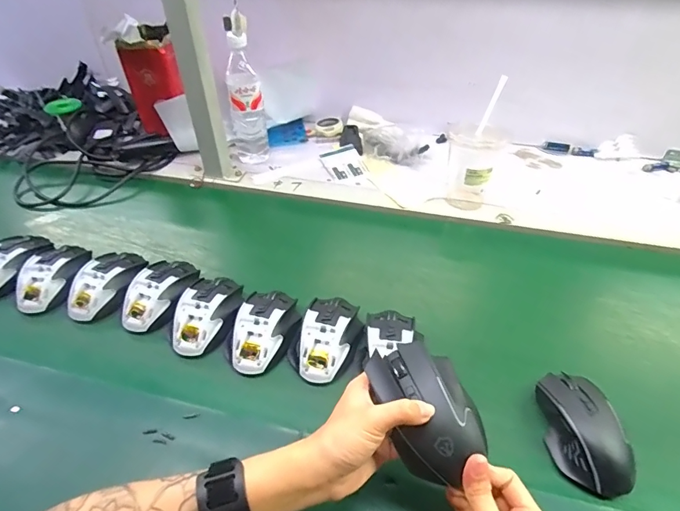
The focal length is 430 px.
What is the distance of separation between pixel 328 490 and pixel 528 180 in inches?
25.08

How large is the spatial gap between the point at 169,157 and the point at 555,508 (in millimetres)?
813

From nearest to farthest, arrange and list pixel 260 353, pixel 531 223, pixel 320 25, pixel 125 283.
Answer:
1. pixel 260 353
2. pixel 125 283
3. pixel 531 223
4. pixel 320 25

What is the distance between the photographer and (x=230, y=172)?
78.3 cm

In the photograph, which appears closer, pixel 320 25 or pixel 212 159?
pixel 212 159

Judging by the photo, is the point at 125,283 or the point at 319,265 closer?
the point at 125,283

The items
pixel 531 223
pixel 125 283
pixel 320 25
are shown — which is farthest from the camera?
pixel 320 25

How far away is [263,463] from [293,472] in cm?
2.7

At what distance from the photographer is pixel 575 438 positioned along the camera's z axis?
405mm

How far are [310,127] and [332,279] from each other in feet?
1.150

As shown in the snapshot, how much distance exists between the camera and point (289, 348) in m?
0.500

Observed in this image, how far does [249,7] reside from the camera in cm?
78.7

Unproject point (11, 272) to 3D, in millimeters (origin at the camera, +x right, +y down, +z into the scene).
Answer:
(-436, 23, 570)

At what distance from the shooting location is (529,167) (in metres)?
0.800

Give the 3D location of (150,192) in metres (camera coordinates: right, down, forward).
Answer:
(-0.339, -0.113, 0.770)

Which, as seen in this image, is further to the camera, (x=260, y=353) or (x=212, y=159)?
(x=212, y=159)

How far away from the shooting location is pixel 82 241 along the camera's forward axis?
0.670 m

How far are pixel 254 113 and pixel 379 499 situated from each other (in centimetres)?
62.2

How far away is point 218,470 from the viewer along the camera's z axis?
0.330 metres

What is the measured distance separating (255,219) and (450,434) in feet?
1.775

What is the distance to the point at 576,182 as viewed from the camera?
777 mm

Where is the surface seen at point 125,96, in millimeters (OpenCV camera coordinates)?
(-467, -344, 933)

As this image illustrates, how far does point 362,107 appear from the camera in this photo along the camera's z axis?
91.4 cm
